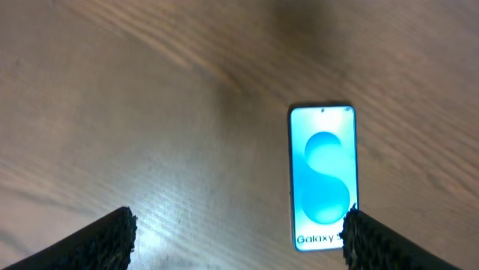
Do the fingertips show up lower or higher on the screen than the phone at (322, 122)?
lower
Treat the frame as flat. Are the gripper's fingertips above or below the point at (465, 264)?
above
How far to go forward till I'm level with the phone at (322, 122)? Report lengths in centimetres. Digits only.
17.2
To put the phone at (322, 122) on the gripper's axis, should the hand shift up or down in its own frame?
down
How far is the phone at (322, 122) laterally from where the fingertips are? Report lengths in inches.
3.5 right
